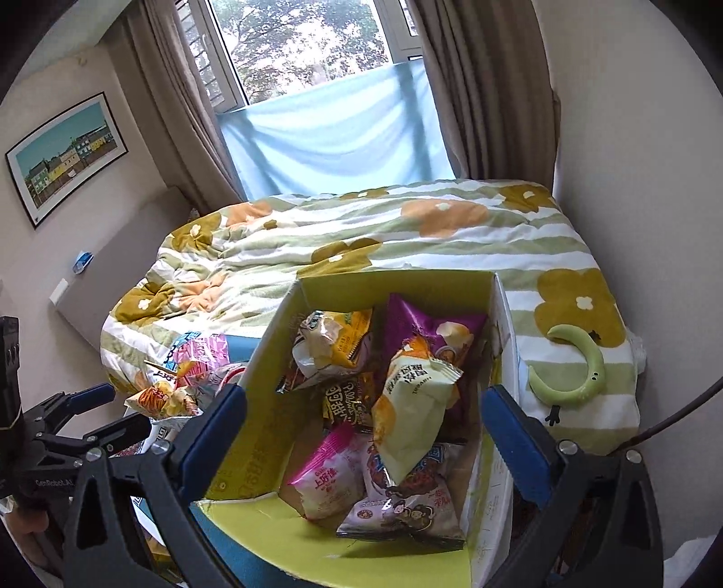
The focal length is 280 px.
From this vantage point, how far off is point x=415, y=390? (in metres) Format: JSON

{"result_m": 0.196}

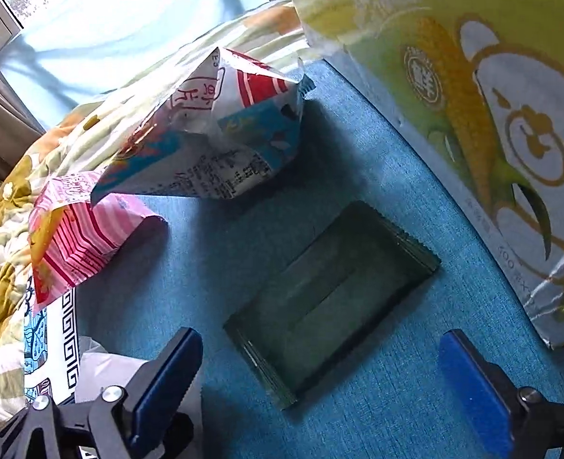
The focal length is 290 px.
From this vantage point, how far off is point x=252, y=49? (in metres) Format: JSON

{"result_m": 0.665}

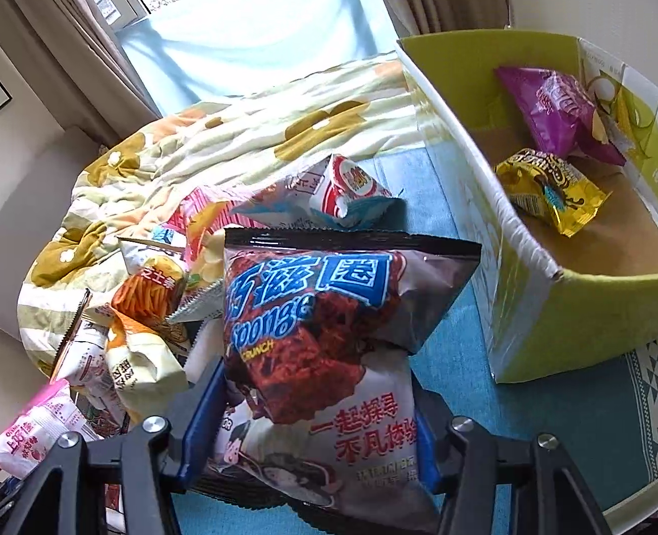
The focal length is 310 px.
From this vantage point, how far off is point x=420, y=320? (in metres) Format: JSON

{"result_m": 0.093}

